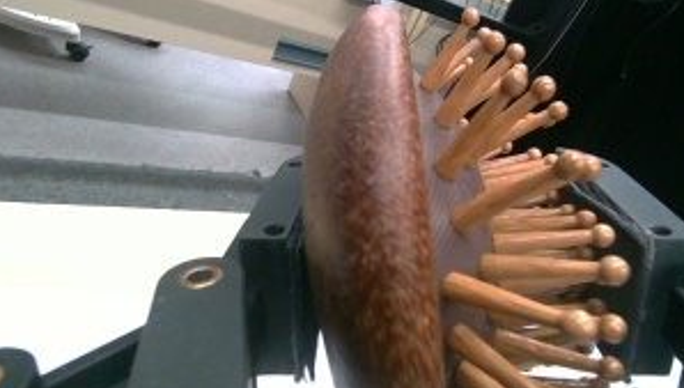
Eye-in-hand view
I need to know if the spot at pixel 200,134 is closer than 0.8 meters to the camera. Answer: No
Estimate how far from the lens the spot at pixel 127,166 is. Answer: About 1.34 meters from the camera.
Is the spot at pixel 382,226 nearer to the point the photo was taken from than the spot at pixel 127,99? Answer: Yes
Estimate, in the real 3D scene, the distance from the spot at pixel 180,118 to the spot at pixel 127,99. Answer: 0.16 meters
